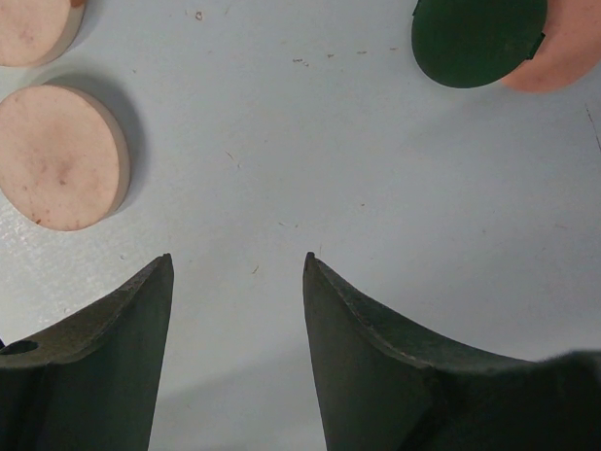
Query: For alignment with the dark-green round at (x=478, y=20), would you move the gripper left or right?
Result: right
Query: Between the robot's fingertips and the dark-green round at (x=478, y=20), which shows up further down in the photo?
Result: In the photo, the robot's fingertips appear further down.
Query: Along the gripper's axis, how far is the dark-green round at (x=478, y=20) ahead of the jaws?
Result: Estimated 9.3 cm.
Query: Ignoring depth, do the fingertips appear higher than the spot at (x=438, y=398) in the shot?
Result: Yes.
